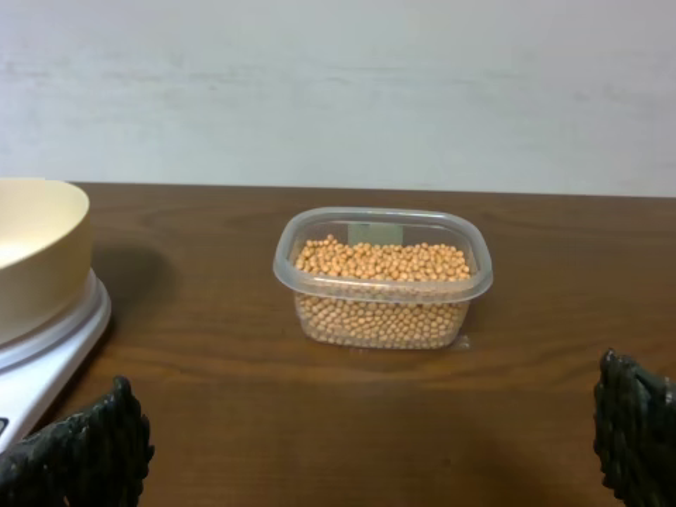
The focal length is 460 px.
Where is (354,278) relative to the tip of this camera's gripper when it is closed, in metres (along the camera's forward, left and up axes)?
(0.221, -0.008, 0.017)

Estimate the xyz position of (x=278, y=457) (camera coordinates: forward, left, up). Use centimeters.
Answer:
(27.5, 3.5, -12.2)

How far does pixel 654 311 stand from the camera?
15.38 inches

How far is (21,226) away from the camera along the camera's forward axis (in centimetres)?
38.1

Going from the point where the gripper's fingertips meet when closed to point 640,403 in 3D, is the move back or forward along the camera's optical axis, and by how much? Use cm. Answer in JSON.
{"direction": "back", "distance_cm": 1.9}

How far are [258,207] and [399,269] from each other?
271 mm

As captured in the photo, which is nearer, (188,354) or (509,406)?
(509,406)

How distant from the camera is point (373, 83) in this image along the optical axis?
55.0 cm

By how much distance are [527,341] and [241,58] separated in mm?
442

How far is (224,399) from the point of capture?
0.314 metres

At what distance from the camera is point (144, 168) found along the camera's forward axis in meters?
0.623

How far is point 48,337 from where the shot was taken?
0.316m

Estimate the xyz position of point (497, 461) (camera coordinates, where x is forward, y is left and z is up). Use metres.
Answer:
(0.270, -0.096, -0.125)

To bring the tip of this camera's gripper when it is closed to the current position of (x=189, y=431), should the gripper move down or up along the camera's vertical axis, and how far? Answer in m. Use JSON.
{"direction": "down", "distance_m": 0.078}

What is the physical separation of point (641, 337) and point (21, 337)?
45.8 cm

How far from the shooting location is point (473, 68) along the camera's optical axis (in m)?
0.535

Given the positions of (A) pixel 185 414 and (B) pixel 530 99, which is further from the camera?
(B) pixel 530 99

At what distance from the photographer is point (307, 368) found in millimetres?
338

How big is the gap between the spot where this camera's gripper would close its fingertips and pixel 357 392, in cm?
23.1

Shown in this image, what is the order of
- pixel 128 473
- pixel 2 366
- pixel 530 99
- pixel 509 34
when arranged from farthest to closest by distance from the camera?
pixel 530 99, pixel 509 34, pixel 2 366, pixel 128 473

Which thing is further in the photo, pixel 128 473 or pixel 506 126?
pixel 506 126

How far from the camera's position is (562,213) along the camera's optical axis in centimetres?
56.1

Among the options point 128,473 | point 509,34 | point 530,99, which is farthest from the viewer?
point 530,99

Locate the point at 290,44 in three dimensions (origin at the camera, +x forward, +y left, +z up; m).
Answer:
(0.533, 0.054, 0.244)

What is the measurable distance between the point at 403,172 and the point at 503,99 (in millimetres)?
152

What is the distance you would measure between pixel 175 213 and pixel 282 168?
0.490ft
